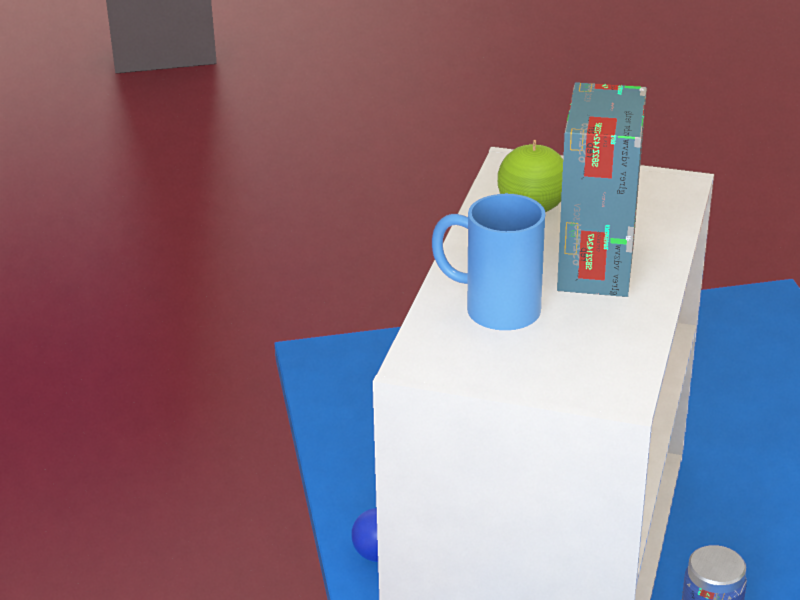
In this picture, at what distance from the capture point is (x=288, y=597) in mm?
2838

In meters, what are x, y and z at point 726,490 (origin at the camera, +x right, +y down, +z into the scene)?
(0.367, 0.214, 1.755)

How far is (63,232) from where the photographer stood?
12.828 ft

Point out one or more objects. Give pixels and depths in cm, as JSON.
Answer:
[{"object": "box", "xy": [600, 188], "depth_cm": 135.6}, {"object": "mug", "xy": [499, 260], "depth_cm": 133.3}]

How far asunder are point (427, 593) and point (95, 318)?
2289 millimetres

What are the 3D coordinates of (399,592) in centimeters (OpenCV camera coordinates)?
(0.0, 27.0, 144.2)

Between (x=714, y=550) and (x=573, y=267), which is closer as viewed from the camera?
(x=573, y=267)

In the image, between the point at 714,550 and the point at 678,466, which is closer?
the point at 714,550

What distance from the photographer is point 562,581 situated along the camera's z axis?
1377 mm

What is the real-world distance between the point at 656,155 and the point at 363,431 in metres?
2.515

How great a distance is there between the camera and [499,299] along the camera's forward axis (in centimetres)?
135.5

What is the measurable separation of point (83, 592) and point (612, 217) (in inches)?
70.03

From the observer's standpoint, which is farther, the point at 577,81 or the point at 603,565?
the point at 577,81

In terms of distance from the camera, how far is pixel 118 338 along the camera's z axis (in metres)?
3.524

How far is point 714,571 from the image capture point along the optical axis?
1512mm

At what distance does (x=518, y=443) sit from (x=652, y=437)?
273 millimetres

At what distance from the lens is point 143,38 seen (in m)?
4.615

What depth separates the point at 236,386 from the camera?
336.8 centimetres
